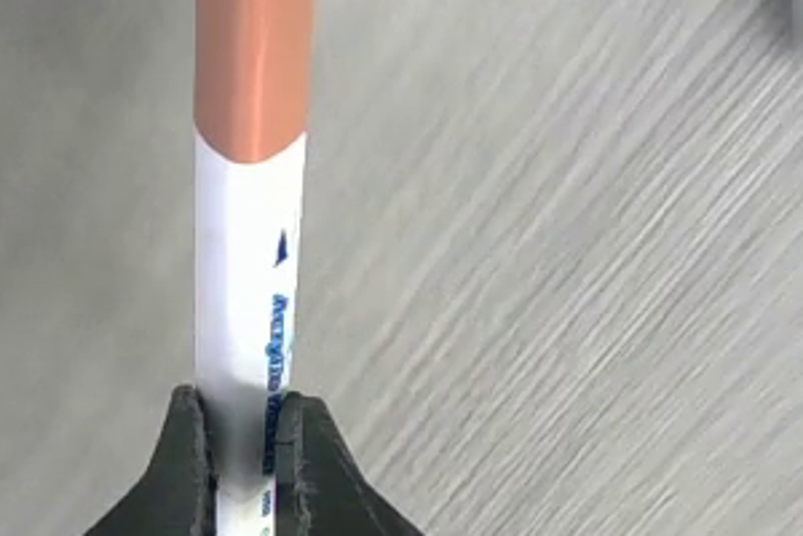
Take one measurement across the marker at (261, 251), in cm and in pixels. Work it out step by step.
Physical size ≈ 1.3 cm
Endpoints: (196, 251), (298, 251)
Size in pixels = 298 - 196 = 102 px
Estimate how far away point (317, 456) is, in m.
0.115
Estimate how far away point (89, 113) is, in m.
0.192
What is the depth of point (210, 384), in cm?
14.2
